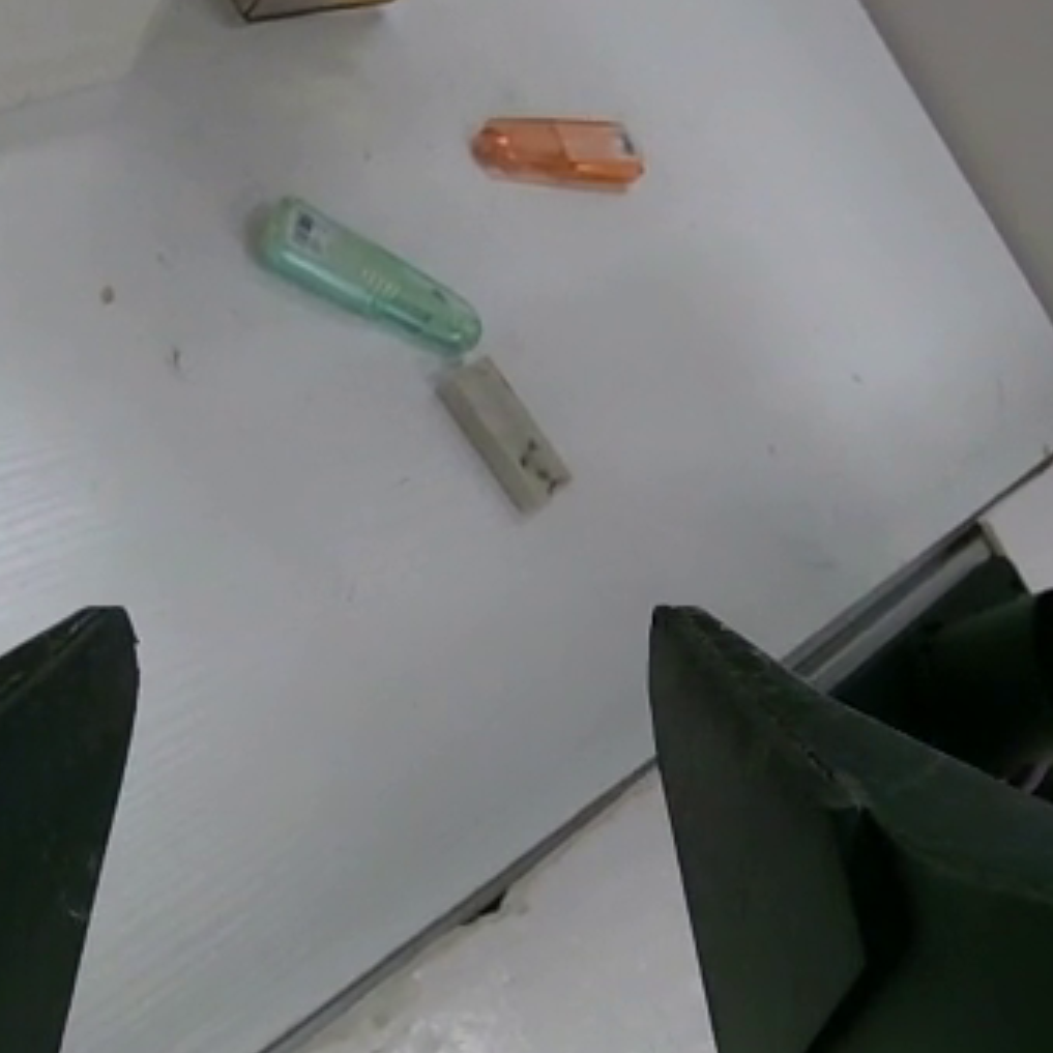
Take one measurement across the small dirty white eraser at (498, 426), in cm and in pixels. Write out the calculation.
Actual size ≈ 5.5 cm
Opposite edges: (457, 367), (549, 499)
Size in the image = √((549 - 457)² + (499 - 367)²) = 161 px
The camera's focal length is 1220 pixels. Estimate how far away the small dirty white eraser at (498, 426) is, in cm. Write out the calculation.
Depth = focal length × actual size / size in the image = 1220 × 5.5 / 161 = 41.7 cm
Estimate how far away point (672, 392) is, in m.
0.49
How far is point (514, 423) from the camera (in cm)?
42.1
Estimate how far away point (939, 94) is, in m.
0.73
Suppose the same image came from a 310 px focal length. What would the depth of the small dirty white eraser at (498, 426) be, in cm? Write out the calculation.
Depth = focal length × actual size / size in the image = 310 × 5.5 / 161 = 10.6 cm
